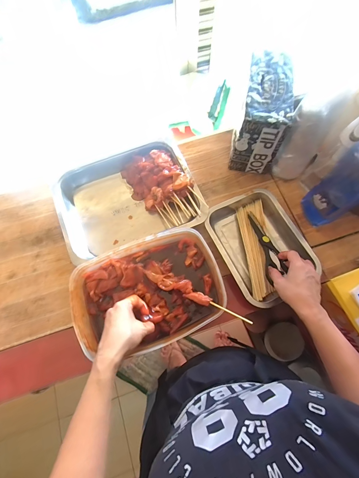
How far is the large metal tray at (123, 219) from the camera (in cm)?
61.3
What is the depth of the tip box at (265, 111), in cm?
61.1
